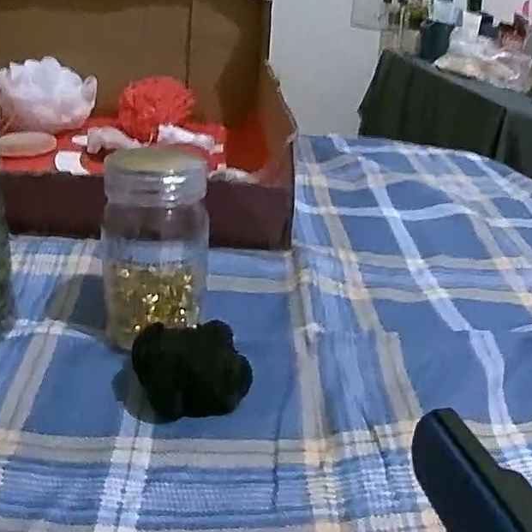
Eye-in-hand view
Q: need width of the black pompom @ (190, 370)
Roughly is fine. Answer in a sentence.
A: I'd estimate 4 centimeters.
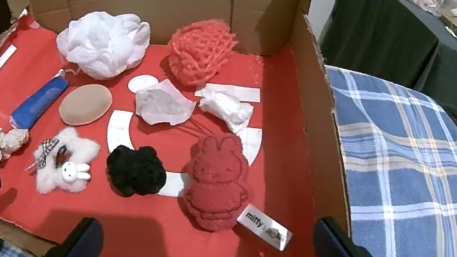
Q: need width of the red bunny-shaped cloth @ (216, 194)
Roughly is fine. Answer in a sentence.
A: I'd estimate 4 centimeters.
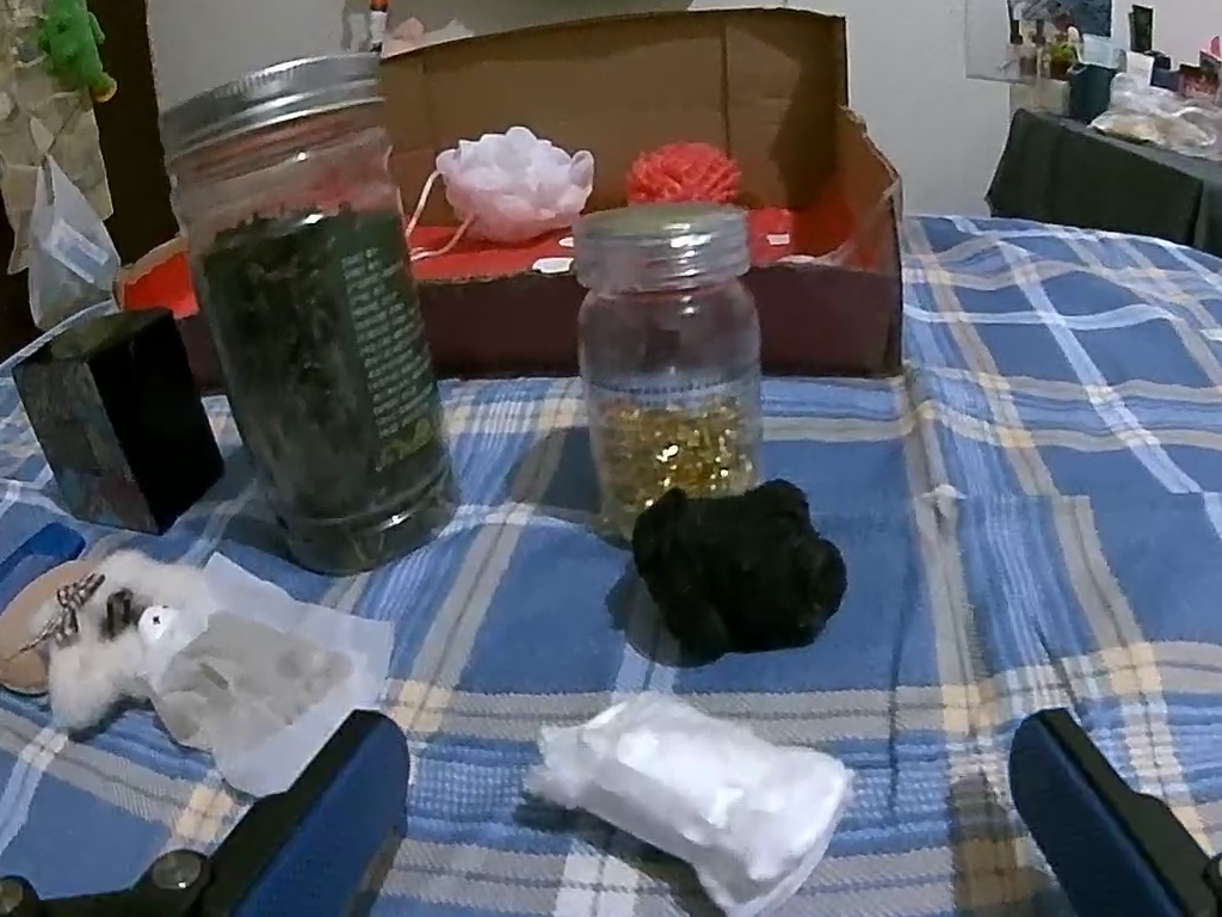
Q: need width of the black pom-pom @ (740, 574)
Roughly is fine. Answer in a sentence.
A: I'd estimate 4 centimeters.
